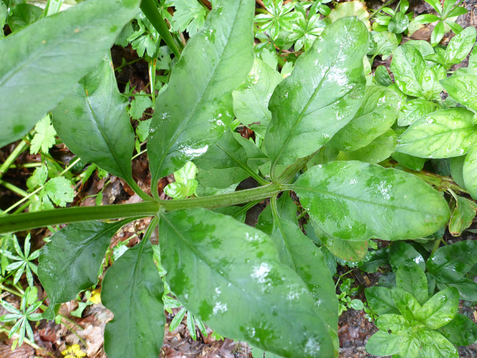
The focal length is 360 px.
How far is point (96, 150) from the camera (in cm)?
20.9
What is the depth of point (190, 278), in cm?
16.5
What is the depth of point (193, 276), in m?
0.17
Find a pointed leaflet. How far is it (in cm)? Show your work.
Position in the image: (318, 93)
Opposite edges: (272, 172), (359, 21)
Span in the image = √((359 − 272)² + (172 − 21)²) = 174 px
Actual span ≈ 10.0 cm
Depth = focal length × actual span ÷ span in the image = 360 × 10.0 ÷ 174 = 20.7 cm
